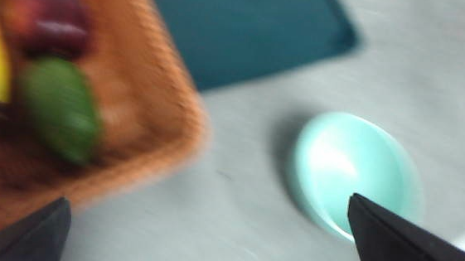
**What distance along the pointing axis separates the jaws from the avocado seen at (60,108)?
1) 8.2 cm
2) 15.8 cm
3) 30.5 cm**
2

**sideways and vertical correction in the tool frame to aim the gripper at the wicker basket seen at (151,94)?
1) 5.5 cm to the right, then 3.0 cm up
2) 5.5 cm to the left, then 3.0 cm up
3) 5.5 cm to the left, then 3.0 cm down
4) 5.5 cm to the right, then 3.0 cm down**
3

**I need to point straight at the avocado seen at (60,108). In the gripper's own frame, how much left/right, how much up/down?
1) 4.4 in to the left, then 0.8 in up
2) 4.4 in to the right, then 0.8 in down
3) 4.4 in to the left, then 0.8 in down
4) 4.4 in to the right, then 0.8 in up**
3

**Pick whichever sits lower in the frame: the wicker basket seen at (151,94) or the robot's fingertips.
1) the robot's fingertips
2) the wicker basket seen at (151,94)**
1

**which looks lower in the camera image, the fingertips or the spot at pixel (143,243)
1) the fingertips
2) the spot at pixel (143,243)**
2

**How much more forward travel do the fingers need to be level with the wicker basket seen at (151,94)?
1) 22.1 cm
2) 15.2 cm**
1

